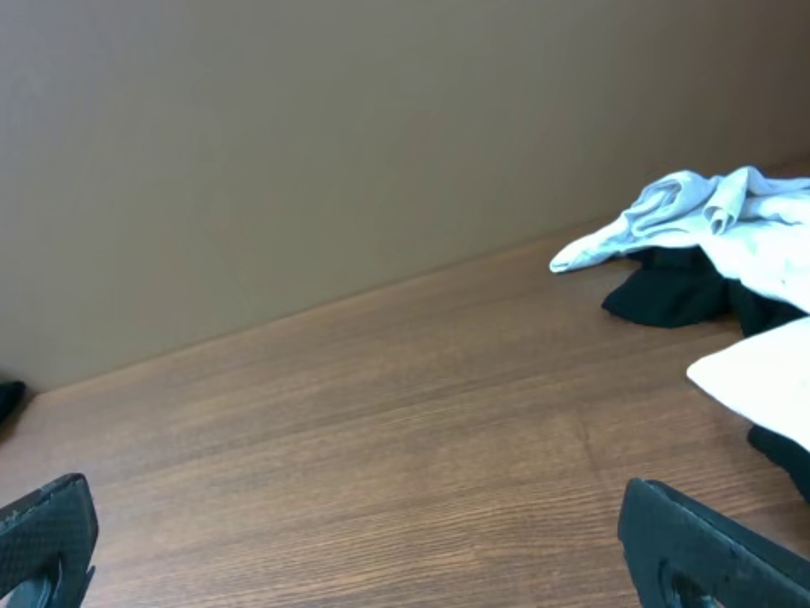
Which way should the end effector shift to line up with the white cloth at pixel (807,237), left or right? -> right
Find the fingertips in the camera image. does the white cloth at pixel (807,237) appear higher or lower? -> higher
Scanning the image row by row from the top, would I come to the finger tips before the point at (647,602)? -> yes
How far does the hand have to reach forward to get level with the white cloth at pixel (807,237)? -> 28.9 centimetres
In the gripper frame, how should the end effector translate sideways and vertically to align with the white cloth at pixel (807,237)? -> 30.0 centimetres right, 4.3 centimetres down
